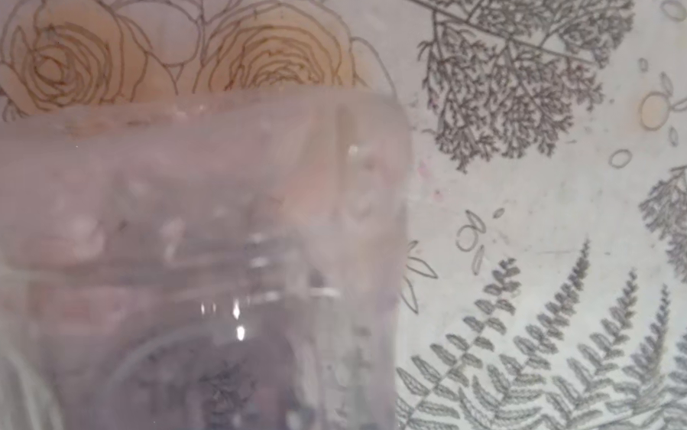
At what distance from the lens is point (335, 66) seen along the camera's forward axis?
111mm

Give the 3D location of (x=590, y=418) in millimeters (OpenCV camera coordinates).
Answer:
(66, 53, 161)

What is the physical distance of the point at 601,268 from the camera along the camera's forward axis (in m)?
0.151

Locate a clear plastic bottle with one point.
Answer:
(203, 320)

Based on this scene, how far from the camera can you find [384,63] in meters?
0.115

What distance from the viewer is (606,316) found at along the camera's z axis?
155 millimetres

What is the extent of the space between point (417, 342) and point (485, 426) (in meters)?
0.033

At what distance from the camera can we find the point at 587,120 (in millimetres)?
139

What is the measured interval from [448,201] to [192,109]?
6.4cm

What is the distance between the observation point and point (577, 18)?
131 millimetres

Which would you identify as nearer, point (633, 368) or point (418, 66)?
point (418, 66)

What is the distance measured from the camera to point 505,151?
13.2cm

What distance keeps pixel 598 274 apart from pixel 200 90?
0.371ft

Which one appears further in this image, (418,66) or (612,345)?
(612,345)

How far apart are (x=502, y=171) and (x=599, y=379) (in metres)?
0.066

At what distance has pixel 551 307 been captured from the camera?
14.8cm

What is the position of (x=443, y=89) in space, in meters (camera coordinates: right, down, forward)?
(0.021, -0.026, 0.122)
